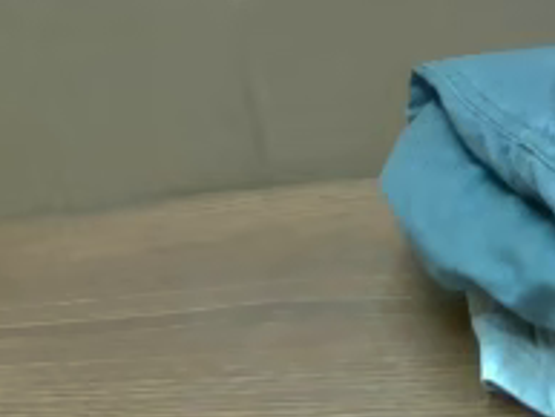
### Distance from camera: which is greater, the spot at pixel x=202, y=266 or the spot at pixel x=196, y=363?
the spot at pixel x=202, y=266

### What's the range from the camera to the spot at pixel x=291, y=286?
about 0.523 meters

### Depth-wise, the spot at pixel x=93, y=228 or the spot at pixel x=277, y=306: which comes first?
the spot at pixel x=277, y=306

